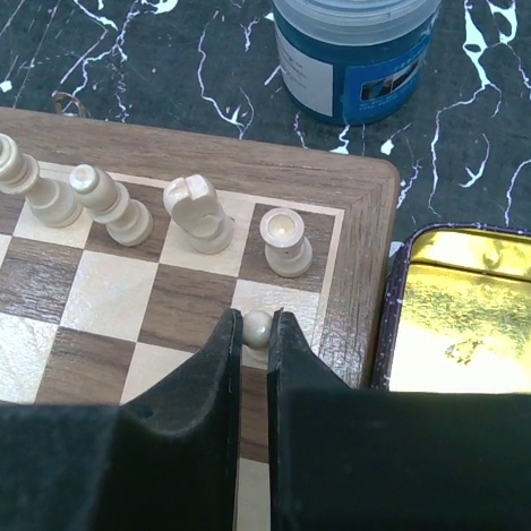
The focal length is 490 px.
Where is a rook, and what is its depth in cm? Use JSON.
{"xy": [285, 239], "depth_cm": 15.0}
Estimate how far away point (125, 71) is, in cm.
23.8
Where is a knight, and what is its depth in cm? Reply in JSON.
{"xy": [197, 211], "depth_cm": 15.5}
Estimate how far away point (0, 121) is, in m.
0.206
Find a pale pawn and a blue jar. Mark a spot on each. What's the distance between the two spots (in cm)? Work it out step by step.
Pale pawn: pixel (258, 324), depth ≈ 16.3 cm
Blue jar: pixel (356, 43), depth ≈ 17.0 cm
Offset in the image plane ≈ 10.2 cm
Depth offset = 17.0 - 16.3 = 0.7 cm
Total distance = sqrt(offset in the image plane^2 + depth offset^2) = sqrt(10.2^2 + 0.7^2) = 10.2 cm
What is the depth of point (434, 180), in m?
0.211
